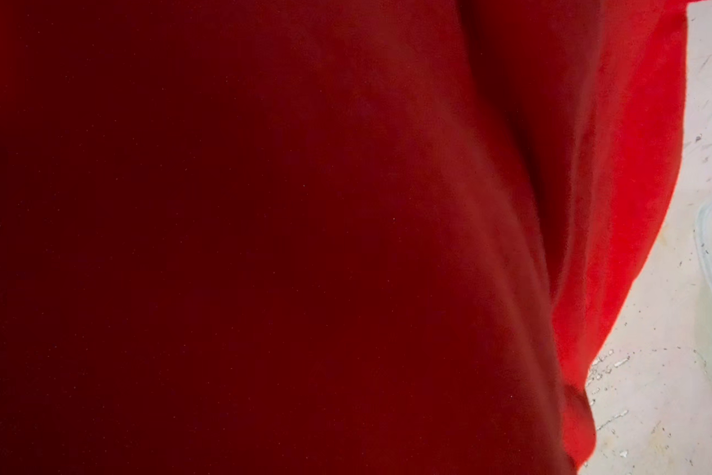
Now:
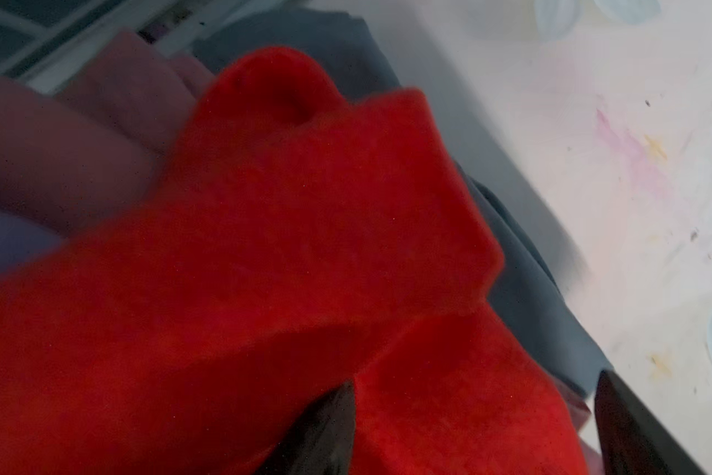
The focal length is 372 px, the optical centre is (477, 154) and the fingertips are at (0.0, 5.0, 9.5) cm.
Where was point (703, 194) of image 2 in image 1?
[710, 108]
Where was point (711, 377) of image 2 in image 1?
[693, 257]
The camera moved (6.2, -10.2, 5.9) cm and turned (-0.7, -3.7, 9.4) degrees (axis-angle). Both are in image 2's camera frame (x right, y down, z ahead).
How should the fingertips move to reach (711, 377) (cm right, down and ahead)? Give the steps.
Same point in image 1: (693, 257)
Lens distortion: small
With the camera's turn undone = (693, 257) rotated by (0.7, 3.7, -9.4) degrees = (740, 216)
Disparity in y = 216 - 377 = -161 px
Pixels from centre = 216 - 154 = 62 px
Depth = (focal length * move down - pixels from centre * move ahead) / disparity = (372 * (-10.2) - 62 * 5.9) / (-161) = (-3794.4 - 365.8) / (-161) = -4160.2 / (-161) = 25.8 cm
Right of the camera ~ 16.3 cm
Down from the camera ~ 14.5 cm
Offset = (right, down, depth) - fingertips = (16.3, 14.5, 25.8) - (0.0, 5.0, 9.5) = (16.3, 9.5, 16.3) cm
Between the fingers? no
